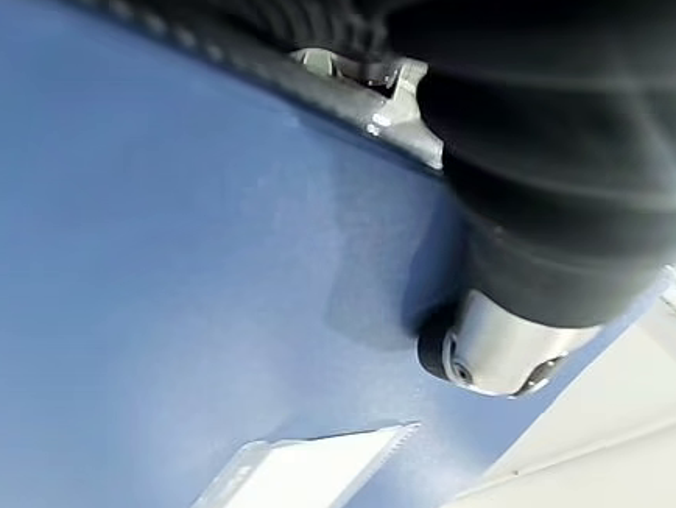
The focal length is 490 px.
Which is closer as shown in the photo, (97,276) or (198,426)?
(97,276)

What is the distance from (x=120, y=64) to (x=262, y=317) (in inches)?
2.00

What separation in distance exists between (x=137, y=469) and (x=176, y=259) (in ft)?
0.21

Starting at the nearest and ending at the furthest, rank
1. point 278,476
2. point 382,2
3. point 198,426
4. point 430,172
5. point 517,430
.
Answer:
point 382,2 < point 430,172 < point 198,426 < point 278,476 < point 517,430

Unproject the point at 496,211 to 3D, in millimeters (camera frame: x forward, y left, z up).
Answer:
(72, -22, 6)

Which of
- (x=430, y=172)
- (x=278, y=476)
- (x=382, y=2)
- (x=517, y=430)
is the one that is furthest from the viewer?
(x=517, y=430)

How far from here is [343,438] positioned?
143 millimetres

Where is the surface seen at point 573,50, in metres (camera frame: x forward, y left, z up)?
(0.053, -0.024, 0.020)

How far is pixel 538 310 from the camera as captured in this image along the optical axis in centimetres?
8.9

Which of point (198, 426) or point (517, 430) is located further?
point (517, 430)

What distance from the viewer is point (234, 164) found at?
0.08 m

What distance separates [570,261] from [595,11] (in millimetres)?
34

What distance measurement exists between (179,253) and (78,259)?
1.5cm

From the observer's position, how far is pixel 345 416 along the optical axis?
5.30 inches

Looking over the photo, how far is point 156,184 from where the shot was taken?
0.07m

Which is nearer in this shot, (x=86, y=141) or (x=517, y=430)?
(x=86, y=141)

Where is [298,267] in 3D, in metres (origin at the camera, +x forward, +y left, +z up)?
(0.093, 0.008, -0.003)

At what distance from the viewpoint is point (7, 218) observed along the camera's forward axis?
2.68 inches

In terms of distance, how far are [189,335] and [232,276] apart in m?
0.02

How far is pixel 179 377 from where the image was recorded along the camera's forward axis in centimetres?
9.9

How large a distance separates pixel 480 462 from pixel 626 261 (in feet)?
0.49

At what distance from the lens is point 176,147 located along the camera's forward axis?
0.07 meters

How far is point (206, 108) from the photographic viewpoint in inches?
2.78
